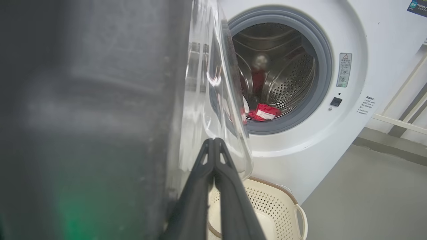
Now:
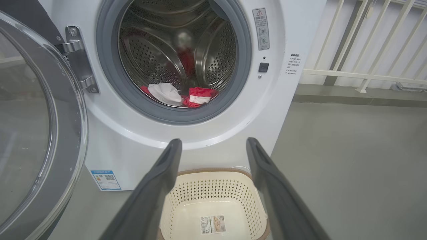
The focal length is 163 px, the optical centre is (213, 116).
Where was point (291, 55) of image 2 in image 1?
[366, 97]
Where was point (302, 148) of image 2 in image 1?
[349, 192]
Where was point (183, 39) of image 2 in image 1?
[261, 61]
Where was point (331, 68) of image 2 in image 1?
[401, 119]
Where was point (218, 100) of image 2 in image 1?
[283, 120]
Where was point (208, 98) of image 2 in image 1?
[273, 115]
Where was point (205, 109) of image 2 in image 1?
[268, 125]
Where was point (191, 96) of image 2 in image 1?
[259, 111]
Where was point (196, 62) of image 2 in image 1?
[266, 82]
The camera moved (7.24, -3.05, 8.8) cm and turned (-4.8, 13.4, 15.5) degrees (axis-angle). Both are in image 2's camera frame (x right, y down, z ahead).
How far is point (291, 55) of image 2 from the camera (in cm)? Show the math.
In image 1: (366, 97)
Lens distortion: too large to triangulate
Depth by eye ≈ 35.6 cm
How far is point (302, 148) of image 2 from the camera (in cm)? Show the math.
In image 1: (349, 192)
Lens distortion: too large to triangulate
Depth by eye ≈ 84.5 cm
